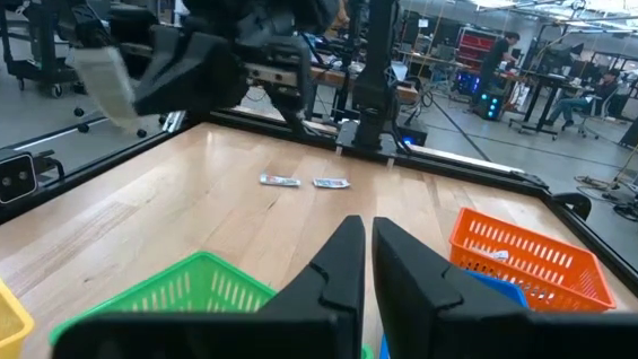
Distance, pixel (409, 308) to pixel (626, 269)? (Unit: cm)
62.6 centimetres

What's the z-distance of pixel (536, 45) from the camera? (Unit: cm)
386.0 centimetres

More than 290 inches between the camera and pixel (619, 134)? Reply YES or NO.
NO

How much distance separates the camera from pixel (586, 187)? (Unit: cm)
308.6 centimetres

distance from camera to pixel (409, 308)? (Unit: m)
0.072 metres

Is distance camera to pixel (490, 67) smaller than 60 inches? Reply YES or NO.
NO

